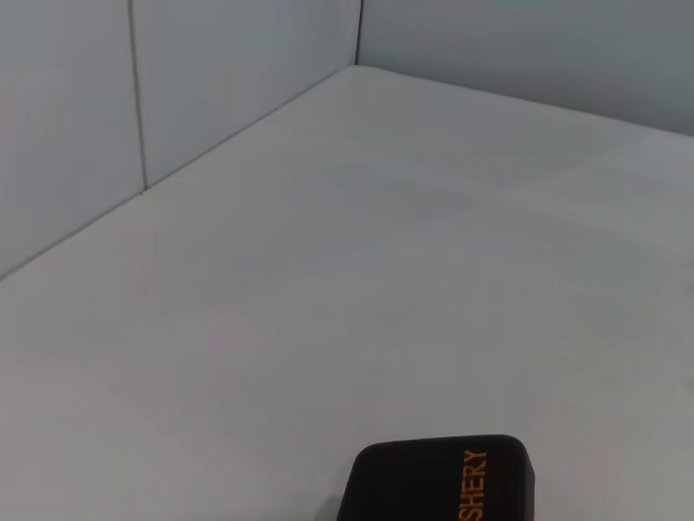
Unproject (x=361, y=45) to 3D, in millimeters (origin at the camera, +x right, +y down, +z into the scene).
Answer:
(24, -247, 749)

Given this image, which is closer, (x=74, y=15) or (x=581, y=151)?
(x=74, y=15)

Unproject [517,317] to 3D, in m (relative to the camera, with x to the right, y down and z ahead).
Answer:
(0.105, 0.032, 0.393)

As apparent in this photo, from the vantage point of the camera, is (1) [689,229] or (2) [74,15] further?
(1) [689,229]

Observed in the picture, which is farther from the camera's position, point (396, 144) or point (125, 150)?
point (396, 144)

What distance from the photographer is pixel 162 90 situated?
45.1cm

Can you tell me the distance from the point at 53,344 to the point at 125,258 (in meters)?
0.081

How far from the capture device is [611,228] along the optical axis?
49.7cm

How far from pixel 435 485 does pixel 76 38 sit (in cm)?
29.9

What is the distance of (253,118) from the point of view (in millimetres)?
582

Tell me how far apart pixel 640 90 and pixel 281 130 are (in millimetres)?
373

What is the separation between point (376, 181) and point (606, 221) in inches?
6.97

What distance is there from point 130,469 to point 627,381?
253 mm

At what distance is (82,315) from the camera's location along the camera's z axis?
355 mm

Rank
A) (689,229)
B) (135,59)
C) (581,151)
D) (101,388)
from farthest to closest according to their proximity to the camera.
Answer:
(581,151) → (689,229) → (135,59) → (101,388)

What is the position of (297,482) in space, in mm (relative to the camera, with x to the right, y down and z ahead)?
(-18, 92, 281)

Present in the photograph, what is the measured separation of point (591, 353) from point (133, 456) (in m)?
0.247

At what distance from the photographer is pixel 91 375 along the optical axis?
0.320m

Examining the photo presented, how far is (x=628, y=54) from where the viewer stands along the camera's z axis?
0.665 meters

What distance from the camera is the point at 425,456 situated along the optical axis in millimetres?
260

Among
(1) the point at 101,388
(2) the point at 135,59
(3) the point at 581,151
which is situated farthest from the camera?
(3) the point at 581,151

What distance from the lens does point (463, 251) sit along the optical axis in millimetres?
449

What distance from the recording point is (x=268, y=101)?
59.9 centimetres
